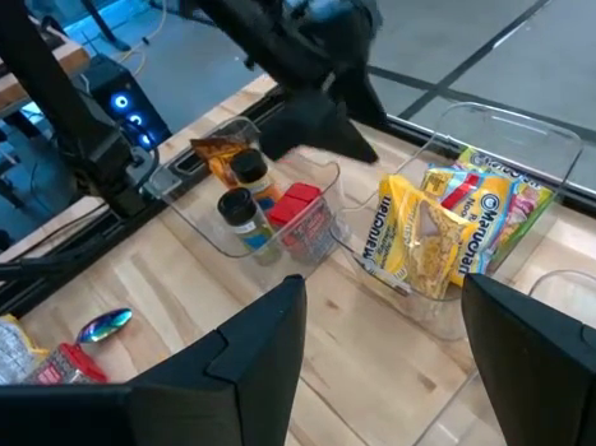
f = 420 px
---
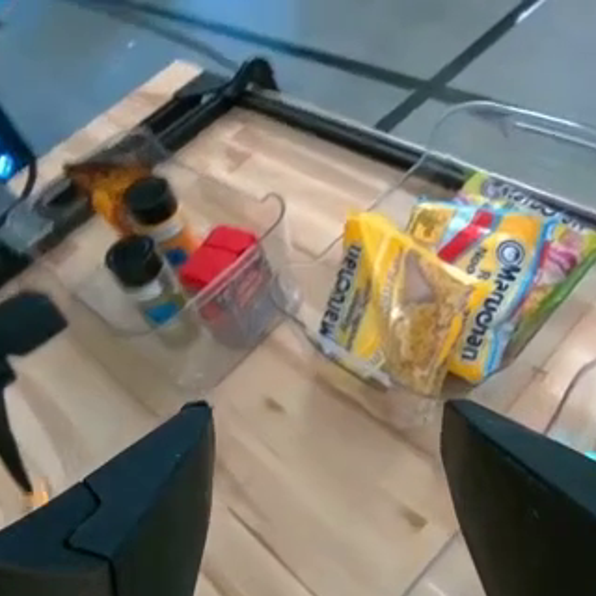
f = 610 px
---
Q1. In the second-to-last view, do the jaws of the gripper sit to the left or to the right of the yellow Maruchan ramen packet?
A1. left

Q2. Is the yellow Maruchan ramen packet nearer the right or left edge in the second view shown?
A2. right

